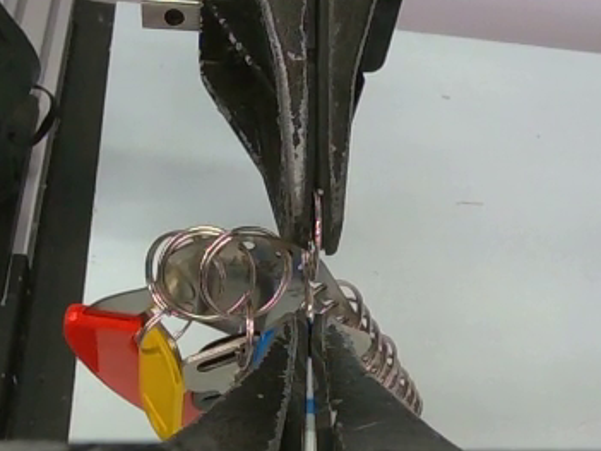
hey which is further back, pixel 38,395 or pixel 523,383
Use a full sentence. Of the two, pixel 38,395 and pixel 523,383, the farther is pixel 523,383.
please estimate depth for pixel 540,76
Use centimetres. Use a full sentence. Pixel 540,76 is at a depth of 72.9cm.
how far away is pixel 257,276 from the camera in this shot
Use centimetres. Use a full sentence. Pixel 257,276 is at a depth of 16.4cm.
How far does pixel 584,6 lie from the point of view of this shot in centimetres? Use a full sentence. The camera sees pixel 584,6 at a depth of 77.7cm.
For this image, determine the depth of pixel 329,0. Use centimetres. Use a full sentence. Seen from the camera, pixel 329,0 lies at a depth of 17.0cm.
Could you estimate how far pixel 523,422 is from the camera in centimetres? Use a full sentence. The z-distance from the camera to pixel 523,422 is 46.2cm.
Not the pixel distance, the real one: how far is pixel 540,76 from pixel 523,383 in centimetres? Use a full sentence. The straight-line distance between pixel 540,76 and pixel 523,383 is 38.4cm.
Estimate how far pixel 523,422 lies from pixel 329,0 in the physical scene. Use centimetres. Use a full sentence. The real-world distance between pixel 329,0 and pixel 523,422 is approximately 38.2cm.
